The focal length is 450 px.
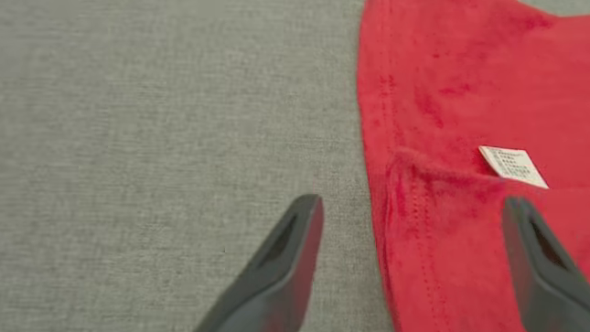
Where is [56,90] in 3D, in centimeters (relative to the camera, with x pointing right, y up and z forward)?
(-10.5, 3.4, 22.9)

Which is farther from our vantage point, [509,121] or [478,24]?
[478,24]

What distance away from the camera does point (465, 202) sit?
0.552 feet

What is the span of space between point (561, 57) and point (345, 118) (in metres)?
0.145

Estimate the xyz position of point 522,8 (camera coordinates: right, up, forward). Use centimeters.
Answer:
(14.1, 10.0, 26.1)

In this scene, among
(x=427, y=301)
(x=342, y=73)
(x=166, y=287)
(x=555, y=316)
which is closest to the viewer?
(x=555, y=316)

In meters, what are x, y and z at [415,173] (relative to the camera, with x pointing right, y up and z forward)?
(0.046, -0.003, 0.166)

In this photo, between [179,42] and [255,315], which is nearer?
[255,315]

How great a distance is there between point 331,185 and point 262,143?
0.037 meters

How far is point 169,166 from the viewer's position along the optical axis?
201 millimetres

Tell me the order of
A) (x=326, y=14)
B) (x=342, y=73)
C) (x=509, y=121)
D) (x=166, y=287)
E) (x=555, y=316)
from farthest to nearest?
(x=326, y=14)
(x=342, y=73)
(x=509, y=121)
(x=166, y=287)
(x=555, y=316)

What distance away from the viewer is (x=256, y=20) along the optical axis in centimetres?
26.7

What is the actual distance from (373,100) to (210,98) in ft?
0.253

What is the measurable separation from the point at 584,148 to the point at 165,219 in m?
0.199

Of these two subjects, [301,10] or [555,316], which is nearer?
[555,316]

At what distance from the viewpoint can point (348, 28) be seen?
26.6 centimetres

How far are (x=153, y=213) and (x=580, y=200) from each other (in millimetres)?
174

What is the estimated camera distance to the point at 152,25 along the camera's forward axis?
261 millimetres

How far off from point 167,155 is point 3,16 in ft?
0.442

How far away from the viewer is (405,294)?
150 millimetres

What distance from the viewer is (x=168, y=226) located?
0.602ft

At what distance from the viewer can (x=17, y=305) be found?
0.168 meters

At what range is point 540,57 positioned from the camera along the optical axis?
246mm
